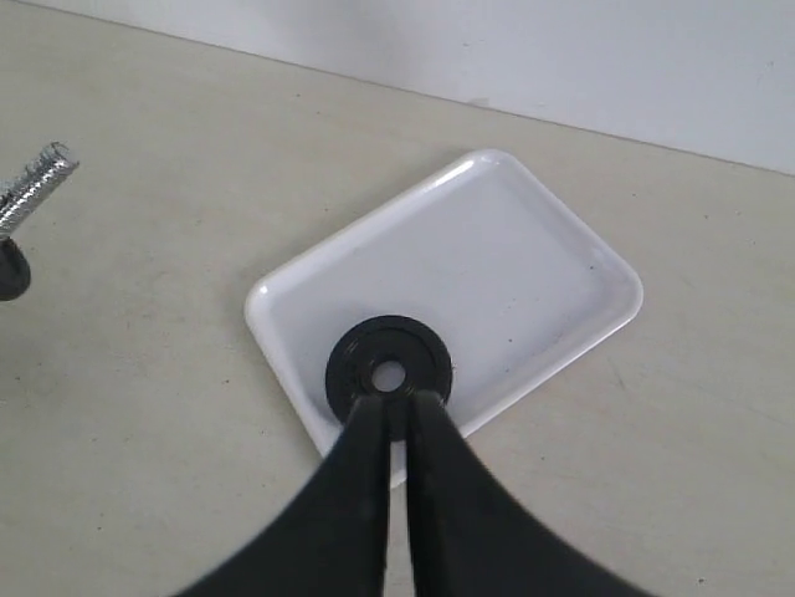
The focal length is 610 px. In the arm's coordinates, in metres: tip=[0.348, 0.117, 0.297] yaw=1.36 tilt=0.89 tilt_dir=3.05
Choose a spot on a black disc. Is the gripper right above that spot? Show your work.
Black disc: pixel (388, 338)
Going straight down, the gripper lands at: (450, 569)
Error right in the picture ≈ -0.042 m
Error up in the picture ≈ 0.156 m
Picture right, in the arm's axes = (cos(yaw), sin(yaw)) = (cos(1.36), sin(1.36)) = (0.209, 0.978)
Picture up, in the arm's axes = (-sin(yaw), cos(yaw)) = (-0.978, 0.209)
Move = error right * picture right + error up * picture up = -0.042 * (0.209, 0.978) + 0.156 * (-0.978, 0.209) = (-0.161, -0.008) m
Target = tip + move = (0.348, 0.117) + (-0.161, -0.008) = (0.187, 0.109) m
Length of the move = sqrt((-0.161)^2 + (-0.008)^2) = 0.161 m
Lined up (within 0.02 m)? 0.161 >= 0.02, so no
